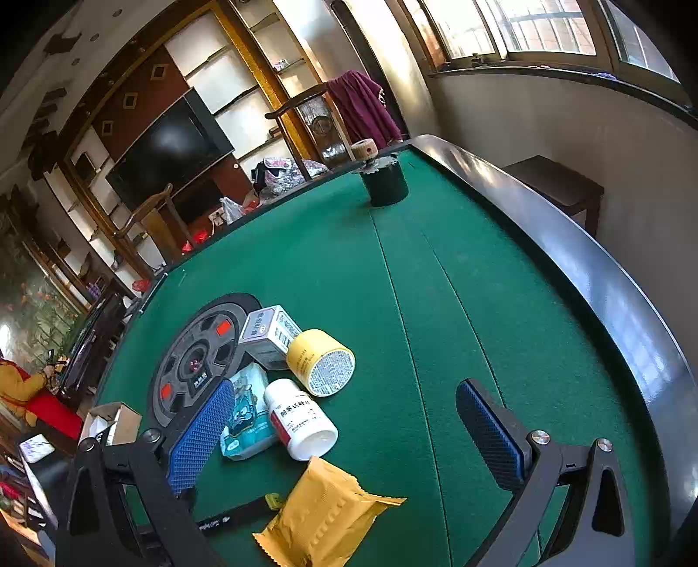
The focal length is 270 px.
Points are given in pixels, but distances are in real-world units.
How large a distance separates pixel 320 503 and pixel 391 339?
0.13 metres

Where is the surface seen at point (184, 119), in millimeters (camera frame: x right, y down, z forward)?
(-1263, -1427, 1460)

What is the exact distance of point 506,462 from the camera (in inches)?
2.41

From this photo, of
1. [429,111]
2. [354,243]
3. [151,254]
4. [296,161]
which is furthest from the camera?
[151,254]

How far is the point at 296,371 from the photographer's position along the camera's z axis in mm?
184

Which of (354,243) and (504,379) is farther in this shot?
(354,243)

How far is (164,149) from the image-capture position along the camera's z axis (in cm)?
157.8

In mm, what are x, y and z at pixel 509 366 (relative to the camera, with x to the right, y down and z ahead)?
(108, 43, 148)

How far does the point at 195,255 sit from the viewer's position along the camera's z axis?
65.0 cm

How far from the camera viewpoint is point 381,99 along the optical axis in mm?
893

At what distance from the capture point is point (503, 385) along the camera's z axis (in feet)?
0.47

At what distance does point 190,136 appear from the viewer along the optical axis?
1575 millimetres

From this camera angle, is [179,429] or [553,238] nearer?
[179,429]

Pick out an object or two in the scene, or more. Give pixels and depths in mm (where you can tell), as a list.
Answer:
- black pen (231, 517): 144 mm
- yellow packet (327, 515): 109 mm
- dark cup (386, 183): 336 mm
- cardboard box (118, 425)
- grey round panel (196, 362): 301 mm
- white pill bottle (301, 419): 153 mm

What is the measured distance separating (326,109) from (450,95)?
2.973 feet

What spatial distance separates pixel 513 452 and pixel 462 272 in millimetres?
183

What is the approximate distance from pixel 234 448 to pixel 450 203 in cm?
34.5

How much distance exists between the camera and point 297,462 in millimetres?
166
